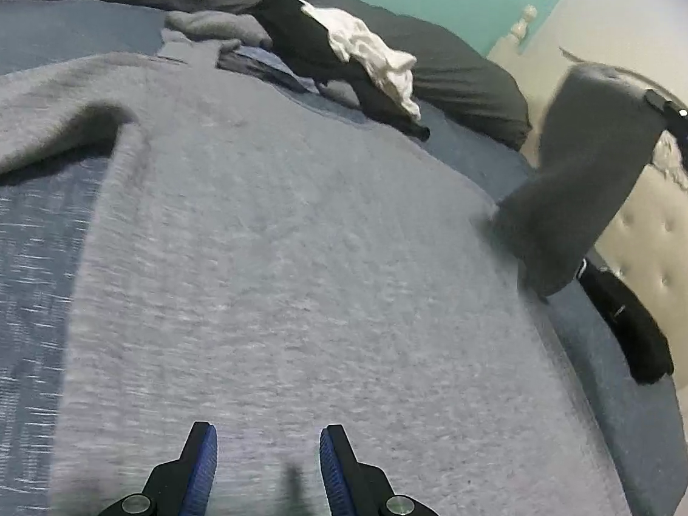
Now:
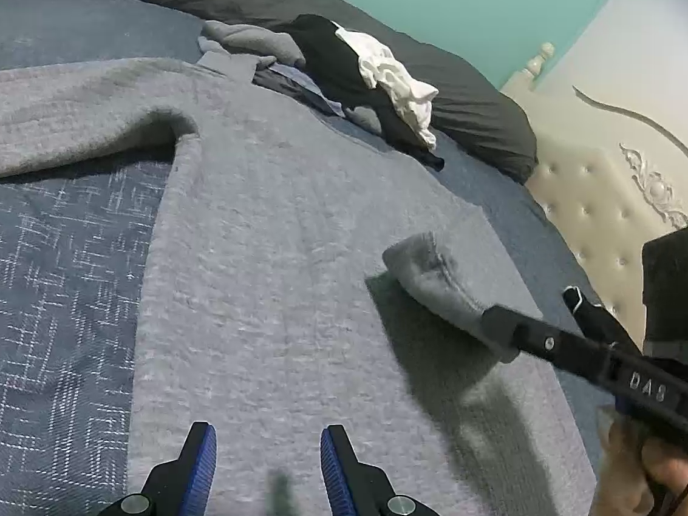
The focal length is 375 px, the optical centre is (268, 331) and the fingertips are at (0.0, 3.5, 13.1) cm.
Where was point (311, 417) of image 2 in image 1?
[263, 410]
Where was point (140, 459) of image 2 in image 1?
[59, 464]
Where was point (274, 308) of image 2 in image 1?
[222, 294]
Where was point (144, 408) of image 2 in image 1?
[65, 410]
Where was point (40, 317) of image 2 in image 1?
out of view
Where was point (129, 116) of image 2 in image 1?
[68, 114]
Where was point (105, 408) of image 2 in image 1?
[39, 411]
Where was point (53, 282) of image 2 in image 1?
out of view
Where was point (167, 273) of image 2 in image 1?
[98, 268]
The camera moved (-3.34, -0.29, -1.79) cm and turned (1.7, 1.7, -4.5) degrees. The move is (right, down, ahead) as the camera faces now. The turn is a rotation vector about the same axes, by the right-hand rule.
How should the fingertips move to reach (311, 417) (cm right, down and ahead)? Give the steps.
Match in image 1: (263, 410)
Lens distortion: small
With the camera's turn undone = (263, 410) rotated by (-1.7, -1.7, 4.5) degrees = (245, 421)
Shift in x = 245 - 311 = -66 px
Pixels from centre = 245 - 268 = -23 px
Depth = (focal length * move right - pixels from centre * move ahead) / shift = (375 * (-3.34) - (-23) * (-1.79)) / (-66) = (-1252.5 - 41.17) / (-66) = -1293.67 / (-66) = 19.6 cm
Right of the camera = (x - centre x) * depth / focal length = (311 - 268) * 19.6 / 375 = 2.2 cm
Down from the camera = (y - centre y) * depth / focal length = (417 - 331) * 19.6 / 375 = 4.5 cm
Offset = (right, down, depth) - fingertips = (2.2, 4.5, 19.6) - (0.0, 3.5, 13.1) = (2.2, 1.0, 6.5) cm
Would the fingertips close on that exact spot? no
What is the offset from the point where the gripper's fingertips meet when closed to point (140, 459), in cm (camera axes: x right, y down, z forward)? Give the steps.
Match in image 1: (59, 464)
Lens distortion: too large to triangulate
Estimated depth: about 13.2 cm
Right of the camera: about -4.9 cm
Down from the camera: about 4.9 cm
Offset = (right, down, depth) - fingertips = (-4.9, 4.9, 13.2) - (0.0, 3.5, 13.1) = (-4.9, 1.4, 0.1) cm
Would the fingertips close on that exact spot? maybe
